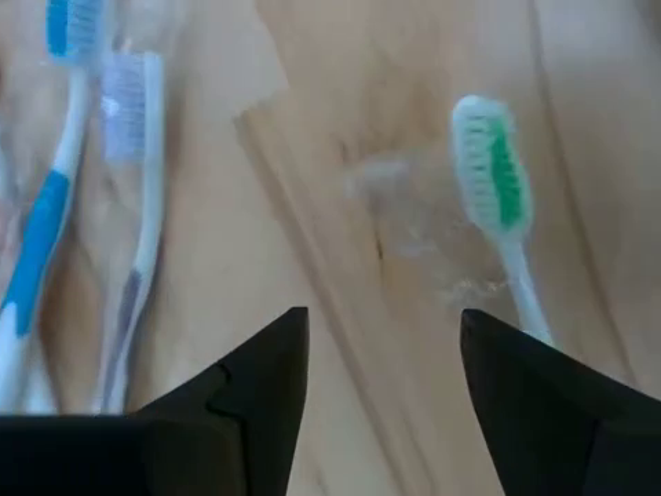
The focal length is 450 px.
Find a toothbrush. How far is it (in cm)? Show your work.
Position in the image: (490, 172)
Edges: (478, 228), (532, 215)
Span in the image = sqrt((532 - 478)^2 + (228 - 215)^2) = 56 px
True span ≈ 1.3 cm
Distance = focal length * true span / span in the image = 450 * 1.3 / 56 = 10.4 cm
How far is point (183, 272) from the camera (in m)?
0.146
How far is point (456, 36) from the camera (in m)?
0.104
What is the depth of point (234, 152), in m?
0.130
